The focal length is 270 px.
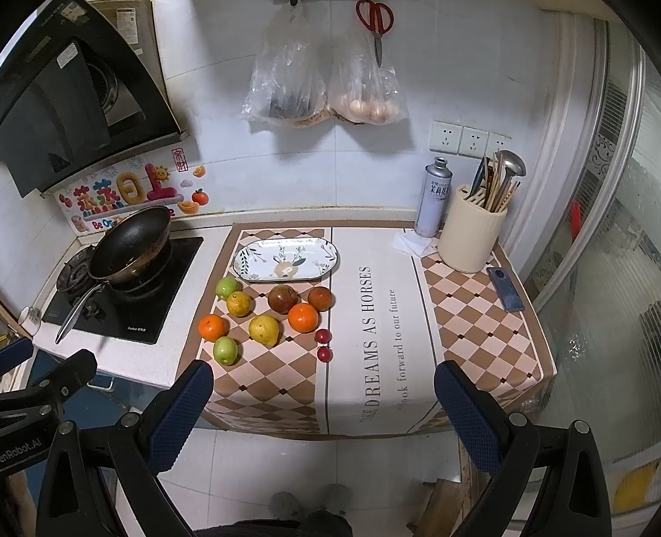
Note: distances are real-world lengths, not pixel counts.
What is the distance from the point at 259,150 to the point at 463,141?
22.84 inches

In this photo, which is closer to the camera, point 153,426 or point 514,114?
point 153,426

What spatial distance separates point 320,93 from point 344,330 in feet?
1.79

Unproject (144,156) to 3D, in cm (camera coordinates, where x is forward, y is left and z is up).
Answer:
(65.3, 59.5, 37.6)

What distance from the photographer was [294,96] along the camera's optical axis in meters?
0.49

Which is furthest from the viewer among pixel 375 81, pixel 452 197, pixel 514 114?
pixel 452 197

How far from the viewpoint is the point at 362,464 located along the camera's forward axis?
3.076 feet

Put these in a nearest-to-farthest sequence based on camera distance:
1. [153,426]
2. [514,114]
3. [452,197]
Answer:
1. [153,426]
2. [514,114]
3. [452,197]

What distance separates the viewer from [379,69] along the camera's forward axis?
459 millimetres

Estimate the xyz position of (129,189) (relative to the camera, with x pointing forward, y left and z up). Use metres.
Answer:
(0.737, 0.725, 0.301)

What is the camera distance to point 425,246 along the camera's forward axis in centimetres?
74.8

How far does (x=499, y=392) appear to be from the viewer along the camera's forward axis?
456mm

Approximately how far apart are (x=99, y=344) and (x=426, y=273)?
95.5 cm

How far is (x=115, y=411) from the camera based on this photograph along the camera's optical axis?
890mm

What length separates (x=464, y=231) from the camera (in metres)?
0.61

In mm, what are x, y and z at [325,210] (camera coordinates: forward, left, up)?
(829, 16, 184)

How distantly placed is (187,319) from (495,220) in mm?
799

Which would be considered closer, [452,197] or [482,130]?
[482,130]

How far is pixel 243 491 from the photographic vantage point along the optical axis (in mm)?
832

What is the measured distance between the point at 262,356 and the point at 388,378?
26.5cm

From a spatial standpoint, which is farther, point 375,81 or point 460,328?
point 460,328

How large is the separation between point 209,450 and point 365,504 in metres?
0.77

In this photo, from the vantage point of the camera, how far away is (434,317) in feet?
1.92
